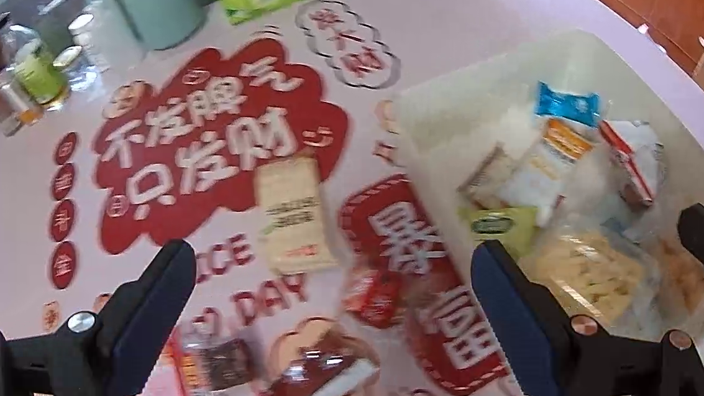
Q1. What's nearer the camera in this picture, the beige cracker packet at [294, 212] or the small red packet at [372, 296]?
A1. the small red packet

Q2. In three-dimensional space, how far apart are the brown packet at [214, 361] and the beige cracker packet at [294, 212]? A rough figure will do.
A2. 15 cm

Q3. Is the beige cracker packet at [294, 212] small enough across to fit a 3 cm opening? (yes/no)
A3. no

Q4. What distance is the dark red packet at [313, 386] from the camera at? A rough figure will do.
A4. 24 cm

